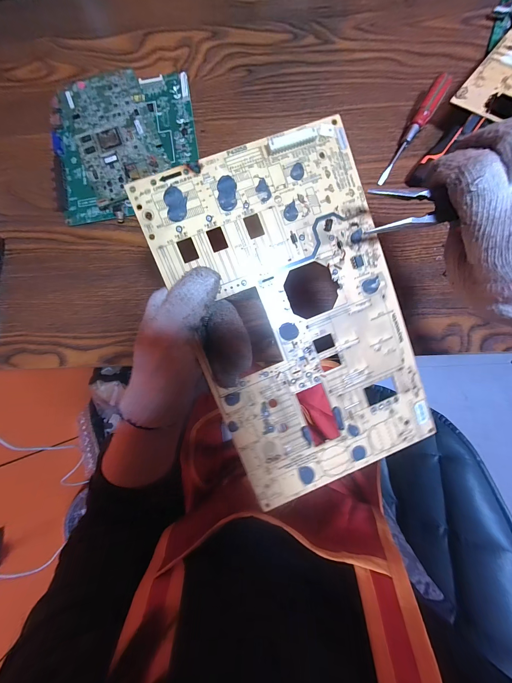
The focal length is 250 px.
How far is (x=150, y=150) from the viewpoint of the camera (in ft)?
1.055

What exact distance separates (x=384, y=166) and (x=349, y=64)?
0.152 m

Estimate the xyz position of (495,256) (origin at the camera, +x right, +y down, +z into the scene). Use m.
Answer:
(0.144, -0.051, 0.151)

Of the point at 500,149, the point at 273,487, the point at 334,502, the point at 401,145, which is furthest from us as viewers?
the point at 401,145

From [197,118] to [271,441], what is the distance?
1.341 feet

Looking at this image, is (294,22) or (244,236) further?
(294,22)

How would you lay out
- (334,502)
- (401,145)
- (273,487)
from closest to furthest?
(273,487) → (334,502) → (401,145)

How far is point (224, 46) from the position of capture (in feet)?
1.127

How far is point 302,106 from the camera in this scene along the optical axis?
0.337 m

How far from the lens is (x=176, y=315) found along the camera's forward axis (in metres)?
0.167

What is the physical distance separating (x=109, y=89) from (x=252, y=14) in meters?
0.225

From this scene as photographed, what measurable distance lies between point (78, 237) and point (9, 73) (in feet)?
0.865

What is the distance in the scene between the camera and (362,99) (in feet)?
1.095

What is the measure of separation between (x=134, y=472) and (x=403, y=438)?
263mm

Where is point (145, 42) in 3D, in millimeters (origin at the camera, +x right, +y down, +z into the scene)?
(-152, -410, 346)

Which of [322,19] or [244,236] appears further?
[322,19]

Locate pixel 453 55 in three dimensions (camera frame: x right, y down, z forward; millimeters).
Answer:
(259, -376, 331)

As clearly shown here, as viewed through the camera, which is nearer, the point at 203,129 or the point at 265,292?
the point at 265,292

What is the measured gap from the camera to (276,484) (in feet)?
0.703

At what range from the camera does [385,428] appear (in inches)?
8.73

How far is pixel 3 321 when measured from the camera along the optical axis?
12.92 inches

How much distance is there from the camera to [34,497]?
68.7 cm

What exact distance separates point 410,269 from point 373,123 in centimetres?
20.4
